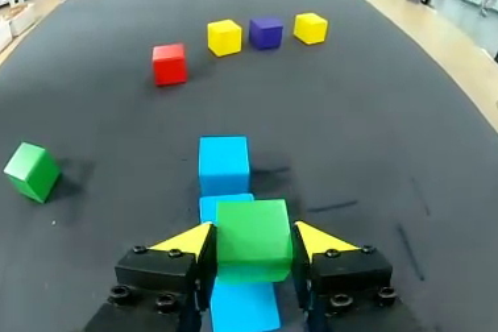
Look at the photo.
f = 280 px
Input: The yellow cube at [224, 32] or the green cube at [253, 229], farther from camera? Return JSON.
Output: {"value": "yellow cube"}
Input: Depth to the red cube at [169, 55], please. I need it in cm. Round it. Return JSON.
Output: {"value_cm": 25}
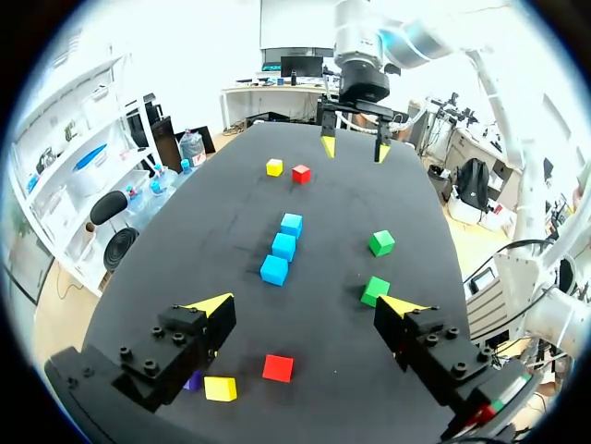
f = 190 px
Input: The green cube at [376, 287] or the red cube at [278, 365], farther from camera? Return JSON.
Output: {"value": "green cube"}
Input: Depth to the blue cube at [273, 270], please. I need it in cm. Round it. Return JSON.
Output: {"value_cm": 26}
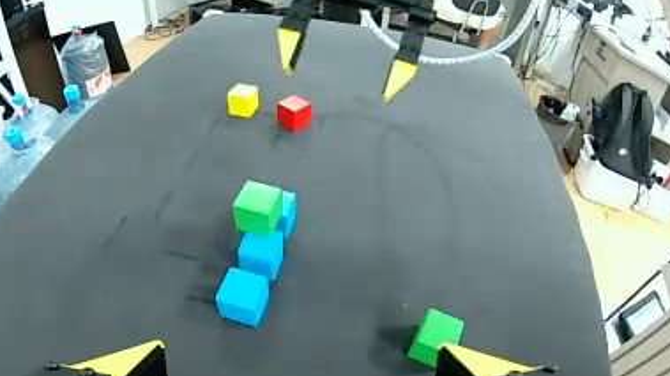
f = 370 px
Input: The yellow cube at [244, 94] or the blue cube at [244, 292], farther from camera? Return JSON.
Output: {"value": "yellow cube"}
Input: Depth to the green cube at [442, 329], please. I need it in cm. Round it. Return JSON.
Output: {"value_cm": 25}
